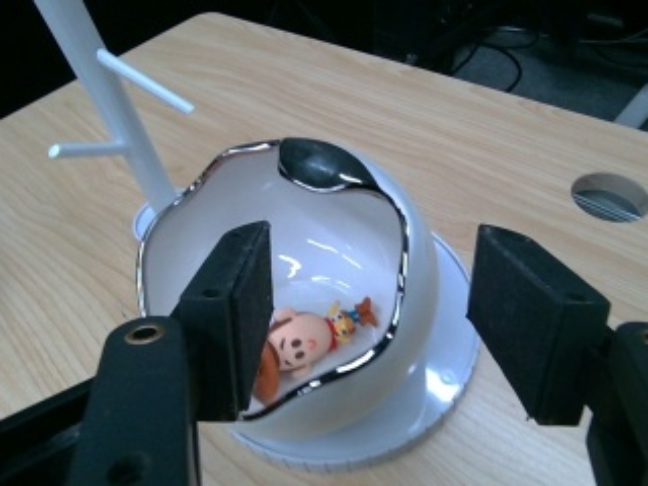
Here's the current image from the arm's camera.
Of point x=114, y=209 and point x=183, y=221, the more remote from the camera is point x=114, y=209.
The camera's distance to point x=638, y=47 comes out to 57.8 in.
The estimated depth of point x=160, y=375 from the camera is 2.4 in.
Point x=523, y=171 sits 12.8 in from the camera.
